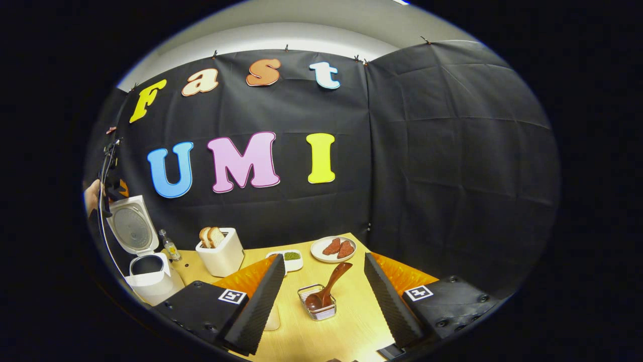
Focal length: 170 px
From the lens, the spot at (447, 196) is about 0.635 m away.
From the lens, the spot at (363, 214) is about 1.042 m away.
From the lens, the spot at (420, 230) is about 0.764 m away.
From the lens, the spot at (367, 169) is about 1.020 m away.
From the lens, the spot at (274, 204) is about 0.800 m away.
From the lens, the spot at (366, 180) is about 1.024 m away.
Along the camera's viewing axis, the spot at (372, 195) is 1.033 m out.
Straight-line distance, the spot at (363, 214) to the spot at (366, 180): 0.260 m.
